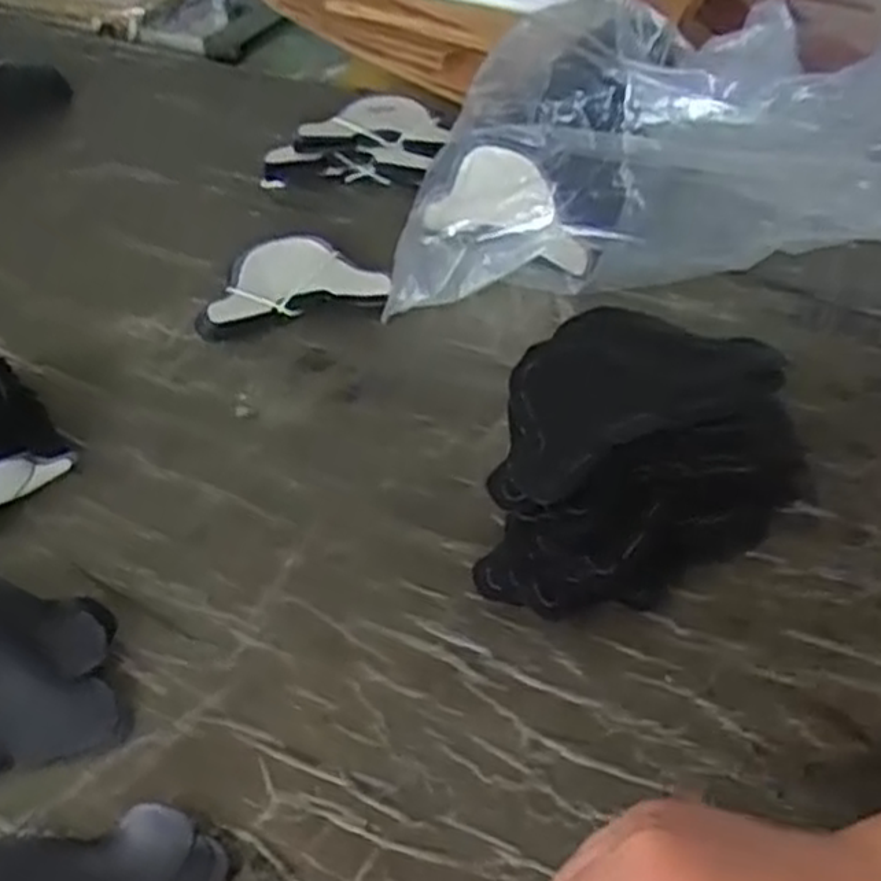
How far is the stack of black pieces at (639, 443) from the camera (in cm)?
51.9
